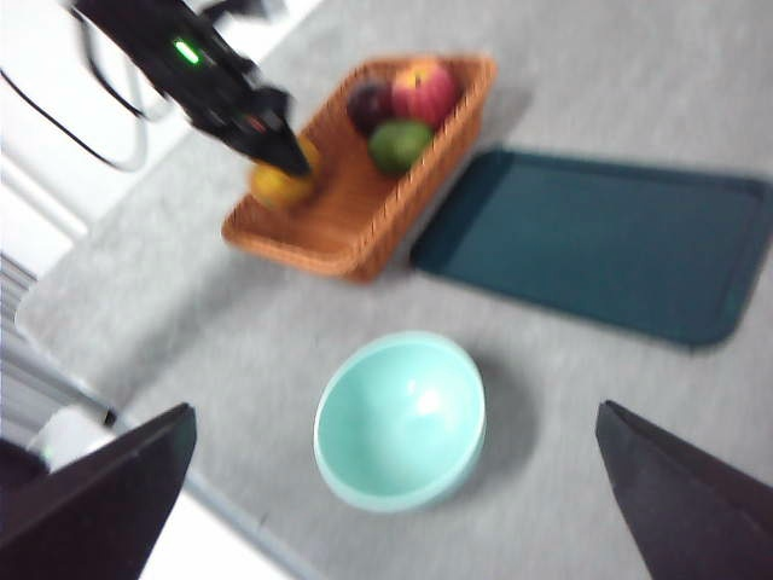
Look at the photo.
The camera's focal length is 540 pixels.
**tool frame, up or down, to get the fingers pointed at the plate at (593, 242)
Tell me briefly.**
It's down.

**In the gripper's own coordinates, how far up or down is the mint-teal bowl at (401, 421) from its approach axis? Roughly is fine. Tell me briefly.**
Move 17 cm down.

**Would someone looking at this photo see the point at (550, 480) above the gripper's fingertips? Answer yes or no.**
No.

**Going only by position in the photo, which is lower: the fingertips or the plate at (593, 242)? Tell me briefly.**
In the photo, the fingertips appear lower than the plate at (593, 242).

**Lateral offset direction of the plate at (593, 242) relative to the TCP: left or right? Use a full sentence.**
Relative to the end effector, the plate at (593, 242) falls on the right.

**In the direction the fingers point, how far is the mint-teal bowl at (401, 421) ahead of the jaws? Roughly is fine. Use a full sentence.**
Projected onto the approach axis, the distance from the fingertips to the mint-teal bowl at (401, 421) comes to 24 cm.

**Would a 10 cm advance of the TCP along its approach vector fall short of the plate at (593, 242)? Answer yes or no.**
yes

